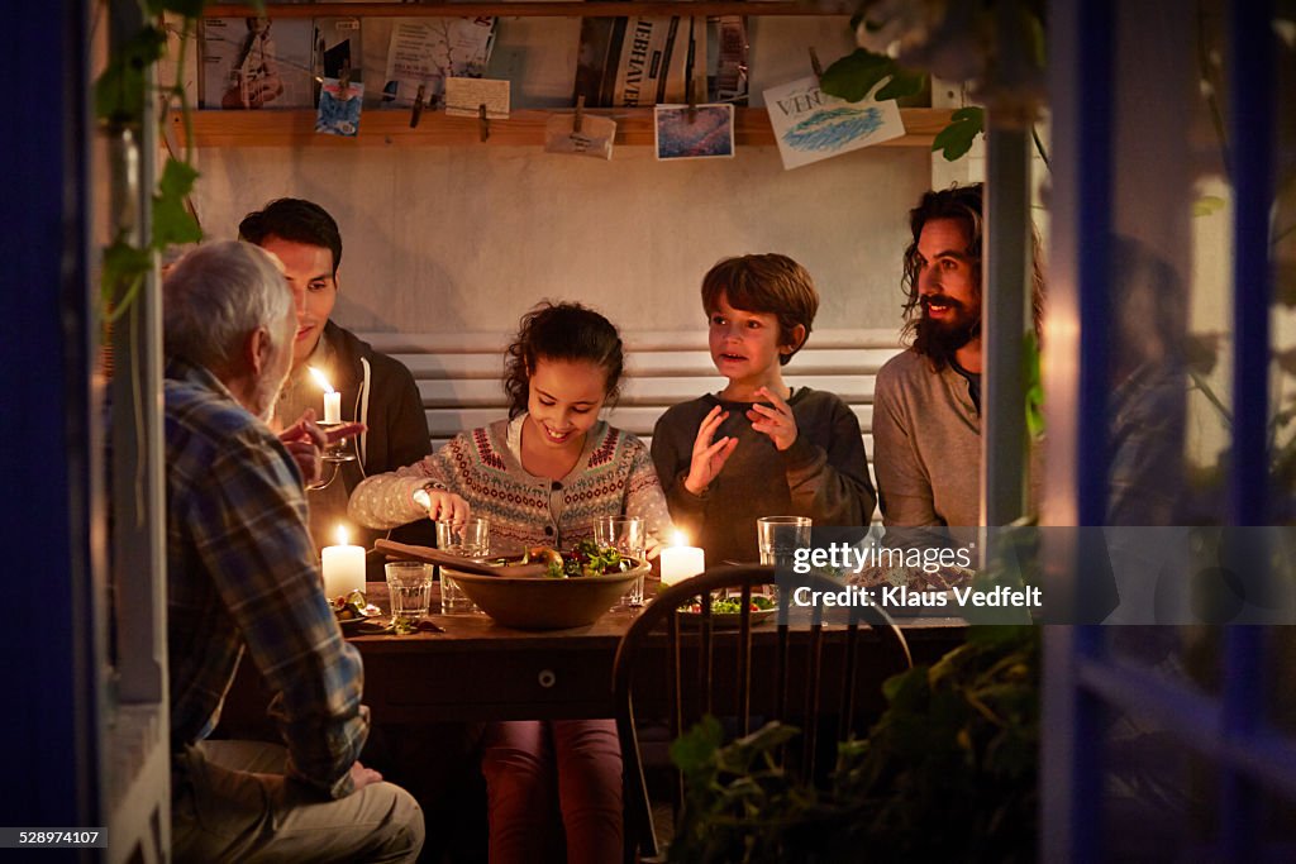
Question: Real size comparison: the water glass near x=627, y=545 versus the wooden shelf near x=501, y=133. Which is bigger?
Answer: The wooden shelf.

Question: Depth reading at the small plate with food near x=730, y=611?
Answer: ~2.84 m.

Question: how far away is the postcard on clothesline near x=825, y=122 from the camera in this shot
Answer: ~3.76 m.

Question: What's the end-to-end length of the postcard on clothesline near x=825, y=122?
Answer: ~0.25 m.

Question: Would the water glass near x=627, y=545 go between two walls 0.031 m apart? Yes or no?
Answer: No.

